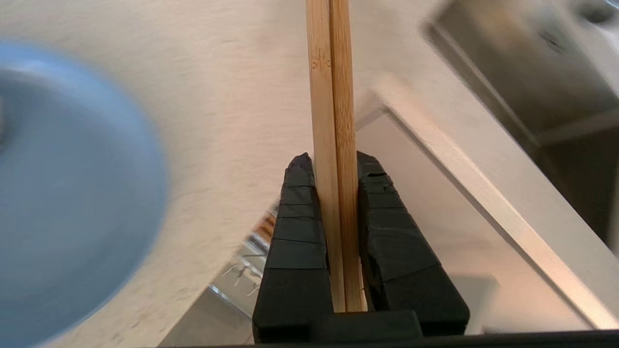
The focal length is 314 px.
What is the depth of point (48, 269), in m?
0.207
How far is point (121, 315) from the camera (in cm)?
21.9
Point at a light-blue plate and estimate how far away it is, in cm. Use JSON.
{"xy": [62, 202], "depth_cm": 22.1}
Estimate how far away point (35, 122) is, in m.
0.225
